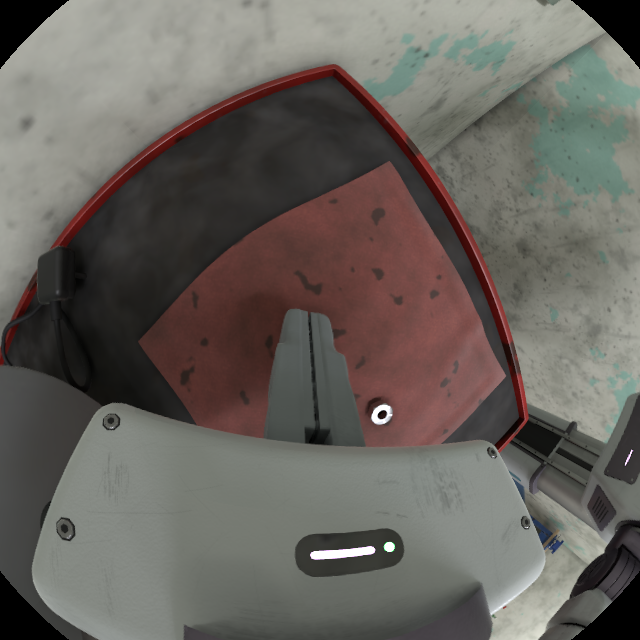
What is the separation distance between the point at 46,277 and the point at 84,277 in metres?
0.04

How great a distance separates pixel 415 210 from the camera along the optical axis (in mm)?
171

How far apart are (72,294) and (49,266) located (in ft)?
0.10

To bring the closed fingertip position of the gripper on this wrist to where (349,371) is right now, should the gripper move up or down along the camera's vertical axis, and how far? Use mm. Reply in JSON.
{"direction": "down", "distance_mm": 42}

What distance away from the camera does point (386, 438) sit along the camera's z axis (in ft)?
0.61

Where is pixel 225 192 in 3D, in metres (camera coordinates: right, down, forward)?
(-0.069, -0.093, 0.153)

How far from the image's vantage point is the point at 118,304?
0.482 ft

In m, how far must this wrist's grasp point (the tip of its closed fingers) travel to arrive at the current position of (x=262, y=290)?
0.04

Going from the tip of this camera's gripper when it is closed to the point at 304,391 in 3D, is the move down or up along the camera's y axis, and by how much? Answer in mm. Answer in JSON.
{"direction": "down", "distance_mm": 27}

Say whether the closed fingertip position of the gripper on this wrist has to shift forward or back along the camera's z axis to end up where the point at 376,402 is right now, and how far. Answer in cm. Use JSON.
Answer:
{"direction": "forward", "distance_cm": 3.3}

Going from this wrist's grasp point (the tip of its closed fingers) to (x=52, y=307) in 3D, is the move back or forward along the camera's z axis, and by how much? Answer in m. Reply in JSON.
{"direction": "back", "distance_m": 0.044}

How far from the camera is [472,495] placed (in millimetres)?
39

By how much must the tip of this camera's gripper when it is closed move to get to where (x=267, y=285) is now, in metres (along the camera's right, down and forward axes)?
(-0.025, -0.019, 0.015)

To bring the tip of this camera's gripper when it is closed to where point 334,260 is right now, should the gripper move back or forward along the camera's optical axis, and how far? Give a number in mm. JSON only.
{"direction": "forward", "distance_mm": 21}

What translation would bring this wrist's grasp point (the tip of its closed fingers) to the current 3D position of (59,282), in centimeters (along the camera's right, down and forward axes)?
(-17.4, -2.2, -4.5)

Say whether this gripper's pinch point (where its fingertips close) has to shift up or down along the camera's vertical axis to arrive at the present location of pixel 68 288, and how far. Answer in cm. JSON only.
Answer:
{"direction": "up", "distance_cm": 1.8}

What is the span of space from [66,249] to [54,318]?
5.2cm

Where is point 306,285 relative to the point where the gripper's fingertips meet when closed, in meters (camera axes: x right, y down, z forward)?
(0.001, -0.019, 0.019)

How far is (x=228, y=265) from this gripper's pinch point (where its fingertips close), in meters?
0.06

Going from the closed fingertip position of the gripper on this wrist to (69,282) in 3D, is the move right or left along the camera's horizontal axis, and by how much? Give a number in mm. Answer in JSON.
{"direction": "left", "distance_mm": 175}
